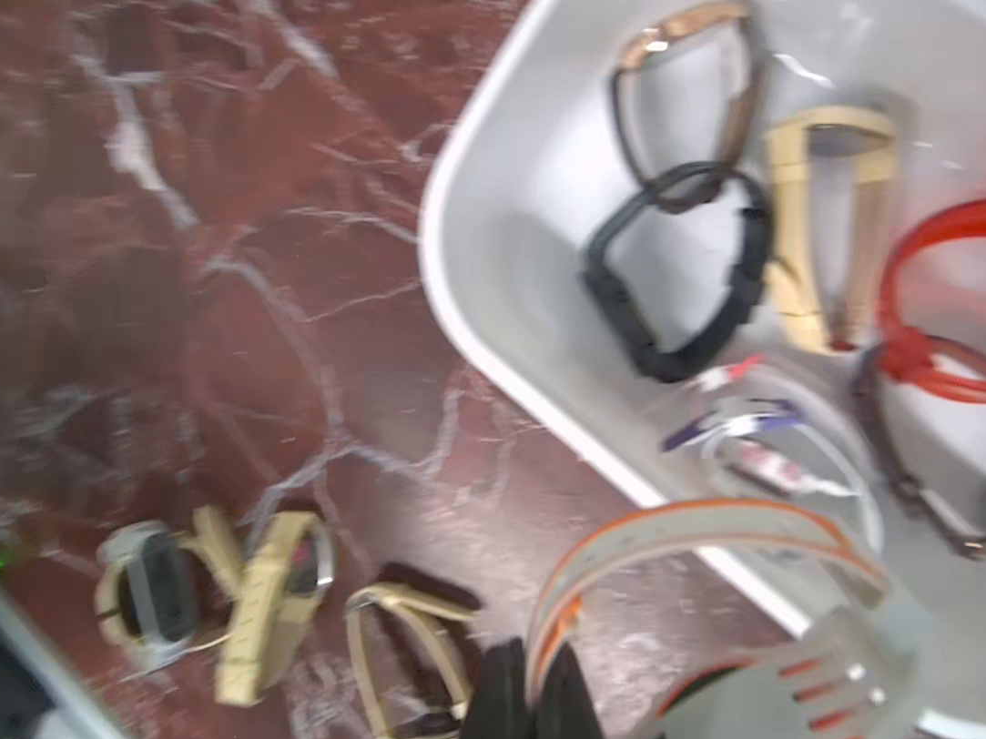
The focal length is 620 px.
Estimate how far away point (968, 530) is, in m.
0.203
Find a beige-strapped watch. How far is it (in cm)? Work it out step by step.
Location: (790, 276)
Opposite edges: (831, 106), (833, 350)
Size in the image = sqrt((833 - 831)**2 + (350 - 106)**2) = 244 px
Physical size ~ 7.9 cm
Depth = focal length * physical size / size in the image = 620 * 7.9 / 244 = 20.1 cm
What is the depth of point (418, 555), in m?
0.286
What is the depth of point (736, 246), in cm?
24.2
